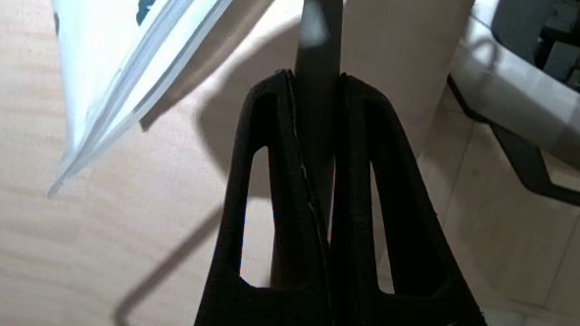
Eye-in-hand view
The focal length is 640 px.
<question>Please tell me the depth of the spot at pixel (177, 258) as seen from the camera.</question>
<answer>276 millimetres</answer>
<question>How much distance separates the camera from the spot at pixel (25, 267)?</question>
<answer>287 millimetres</answer>
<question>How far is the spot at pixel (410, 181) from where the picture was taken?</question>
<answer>105 millimetres</answer>
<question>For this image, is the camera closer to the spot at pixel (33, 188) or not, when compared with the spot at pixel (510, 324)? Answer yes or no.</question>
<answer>yes</answer>
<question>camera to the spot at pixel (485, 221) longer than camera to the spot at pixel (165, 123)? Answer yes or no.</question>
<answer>yes</answer>
